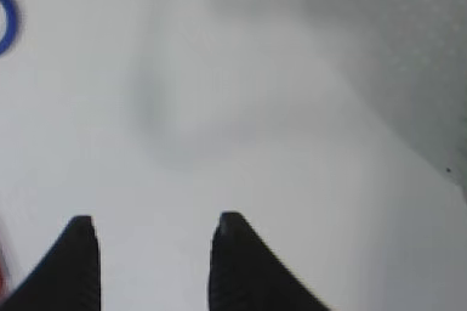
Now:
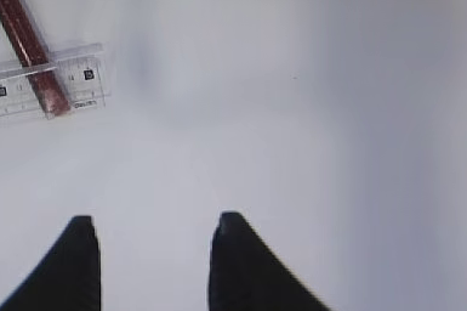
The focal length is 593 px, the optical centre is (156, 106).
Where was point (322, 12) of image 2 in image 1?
out of view
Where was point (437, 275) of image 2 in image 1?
out of view
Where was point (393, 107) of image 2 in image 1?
out of view
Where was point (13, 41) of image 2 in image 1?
out of view
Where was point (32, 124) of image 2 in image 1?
out of view
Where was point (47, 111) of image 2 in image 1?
out of view
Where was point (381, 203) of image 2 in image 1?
out of view
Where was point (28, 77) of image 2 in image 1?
out of view
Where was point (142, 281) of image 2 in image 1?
out of view
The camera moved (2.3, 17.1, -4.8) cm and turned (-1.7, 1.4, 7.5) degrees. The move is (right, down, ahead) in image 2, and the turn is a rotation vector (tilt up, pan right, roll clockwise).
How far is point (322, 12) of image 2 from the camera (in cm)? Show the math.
Match in image 1: out of view, so can't triangulate
Depth: about 31.1 cm
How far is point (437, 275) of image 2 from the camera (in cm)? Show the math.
Match in image 1: out of view, so can't triangulate
Depth: about 31.9 cm
